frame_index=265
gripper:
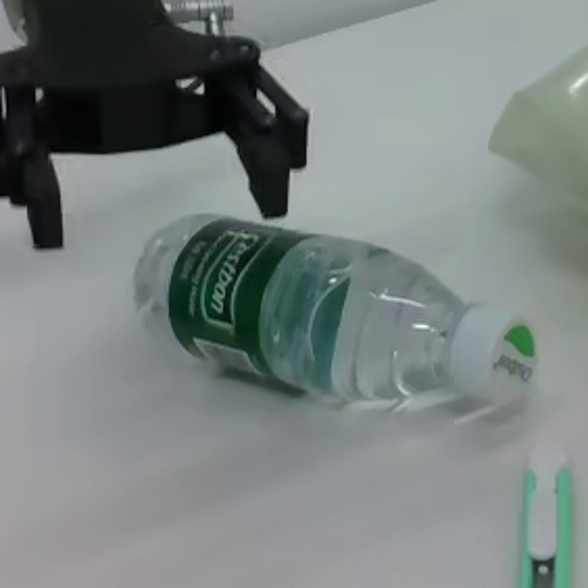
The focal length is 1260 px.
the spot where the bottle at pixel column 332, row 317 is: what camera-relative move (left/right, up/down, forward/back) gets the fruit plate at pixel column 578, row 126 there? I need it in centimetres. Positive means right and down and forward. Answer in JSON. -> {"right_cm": -11.2, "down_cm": 7.3, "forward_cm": -14.8}
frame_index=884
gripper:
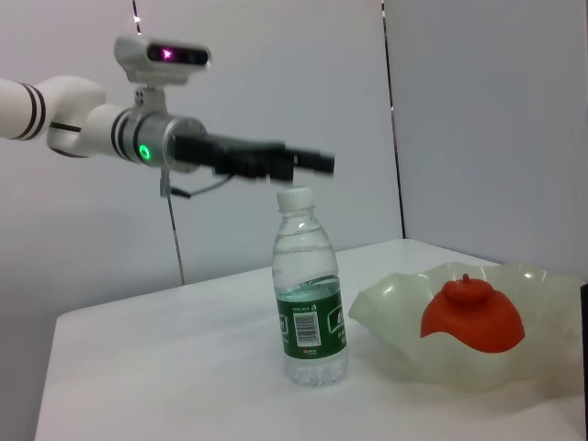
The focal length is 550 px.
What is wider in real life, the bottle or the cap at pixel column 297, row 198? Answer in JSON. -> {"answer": "bottle"}
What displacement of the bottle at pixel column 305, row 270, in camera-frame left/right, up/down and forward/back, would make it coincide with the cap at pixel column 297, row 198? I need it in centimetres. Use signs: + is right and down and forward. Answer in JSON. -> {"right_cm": -0.7, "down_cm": -6.3, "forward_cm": -0.3}
